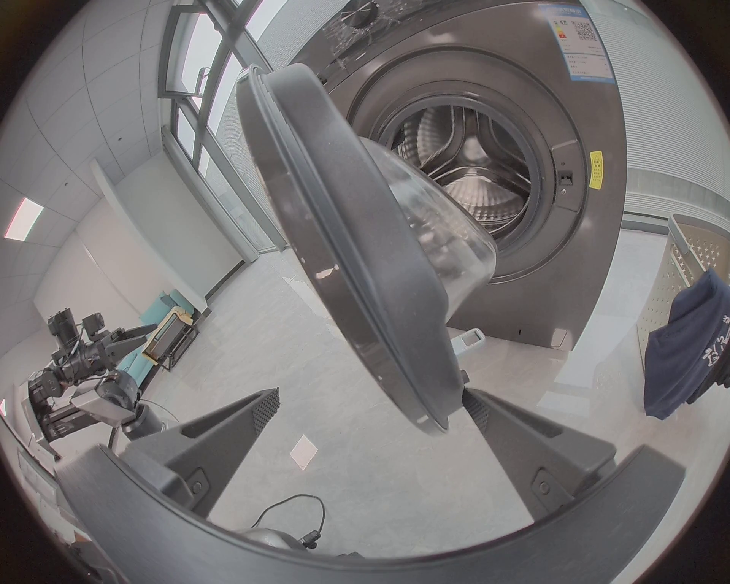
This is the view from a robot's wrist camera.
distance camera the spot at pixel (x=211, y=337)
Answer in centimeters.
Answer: 165.4 cm
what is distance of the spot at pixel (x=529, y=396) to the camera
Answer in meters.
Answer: 0.375 m
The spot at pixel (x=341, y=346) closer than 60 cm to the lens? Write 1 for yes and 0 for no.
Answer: 0
